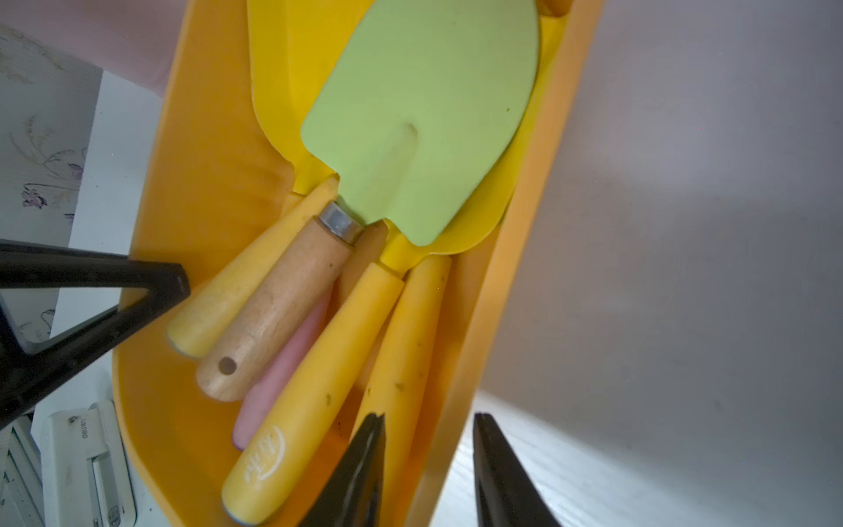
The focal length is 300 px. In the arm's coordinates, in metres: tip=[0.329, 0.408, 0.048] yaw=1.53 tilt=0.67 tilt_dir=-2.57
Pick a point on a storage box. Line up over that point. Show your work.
Storage box: at (204, 182)
Spot straight below the gripper: (460, 391)
Error right in the image ≈ -0.122 m
Error up in the image ≈ 0.092 m
Image right, in the arm's axes = (cos(yaw), sin(yaw)) = (cos(1.53), sin(1.53)) = (0.041, 0.999)
Image up, in the arm's axes = (-sin(yaw), cos(yaw)) = (-0.999, 0.041)
Move = error right × image right + error up × image up = -0.122 × (0.041, 0.999) + 0.092 × (-0.999, 0.041) = (-0.097, -0.118) m
Goal = tip + move = (0.329, 0.408) + (-0.097, -0.118) = (0.232, 0.290) m
Length of the move = √((-0.097)² + (-0.118)²) = 0.153 m
Lined up before the move (within 0.02 m)? 0.153 ≥ 0.02, so no
